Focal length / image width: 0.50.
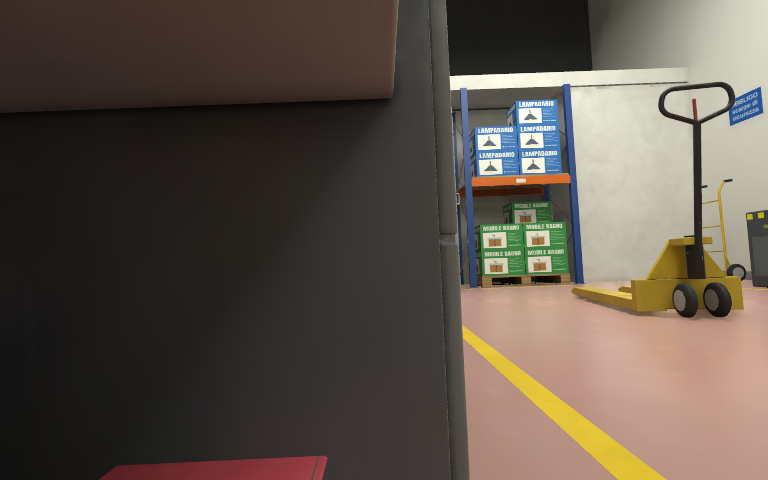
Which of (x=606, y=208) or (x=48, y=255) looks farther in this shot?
(x=606, y=208)

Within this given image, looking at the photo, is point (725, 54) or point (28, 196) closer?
point (28, 196)

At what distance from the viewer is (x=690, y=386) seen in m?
1.01

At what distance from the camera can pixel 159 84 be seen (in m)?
0.26

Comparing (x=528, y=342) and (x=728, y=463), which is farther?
(x=528, y=342)

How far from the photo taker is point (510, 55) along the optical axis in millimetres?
7859

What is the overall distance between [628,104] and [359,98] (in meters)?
6.39

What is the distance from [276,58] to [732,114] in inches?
250.95

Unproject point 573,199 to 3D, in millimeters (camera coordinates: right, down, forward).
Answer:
(2425, -518, 5108)

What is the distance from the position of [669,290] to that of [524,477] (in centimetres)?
210.3

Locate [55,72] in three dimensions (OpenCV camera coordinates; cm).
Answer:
(-19.8, -10.1, 24.1)

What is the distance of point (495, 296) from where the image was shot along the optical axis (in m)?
3.77

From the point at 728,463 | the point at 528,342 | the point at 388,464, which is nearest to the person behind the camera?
the point at 388,464

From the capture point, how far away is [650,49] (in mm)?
6175

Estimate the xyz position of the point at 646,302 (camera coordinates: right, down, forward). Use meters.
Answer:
(1.467, 0.349, 2.230)

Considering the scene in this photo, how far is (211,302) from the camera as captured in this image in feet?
0.95

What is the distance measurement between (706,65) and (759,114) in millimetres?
1092

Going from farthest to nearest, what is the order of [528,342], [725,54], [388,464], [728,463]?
[725,54] > [528,342] > [728,463] > [388,464]

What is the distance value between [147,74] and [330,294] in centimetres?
18.4

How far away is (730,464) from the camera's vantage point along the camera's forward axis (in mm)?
632

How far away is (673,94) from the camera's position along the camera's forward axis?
5454 mm

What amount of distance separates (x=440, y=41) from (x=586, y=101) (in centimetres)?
604.8

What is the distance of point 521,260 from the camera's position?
5.10m
